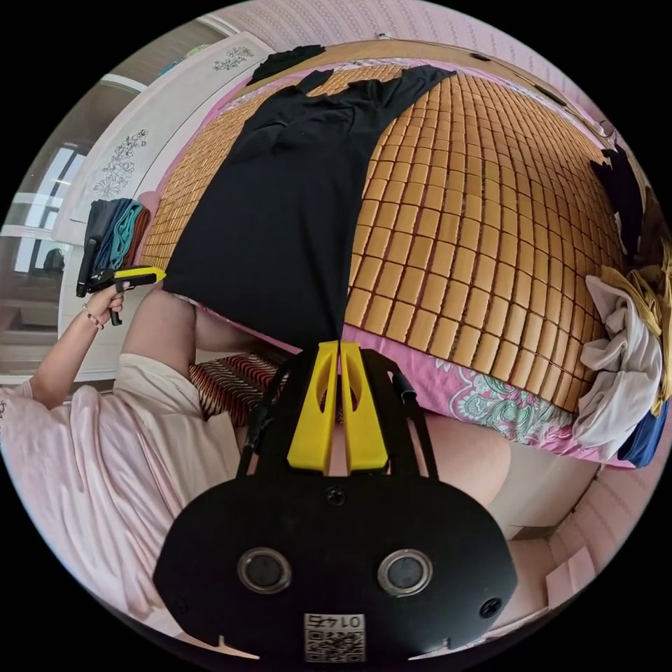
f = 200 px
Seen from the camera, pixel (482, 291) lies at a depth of 16.9 cm.
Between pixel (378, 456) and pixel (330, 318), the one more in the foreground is pixel (378, 456).
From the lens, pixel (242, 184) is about 27.7 cm away.
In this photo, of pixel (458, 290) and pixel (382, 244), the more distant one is pixel (382, 244).
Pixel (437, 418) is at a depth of 22.1 cm.
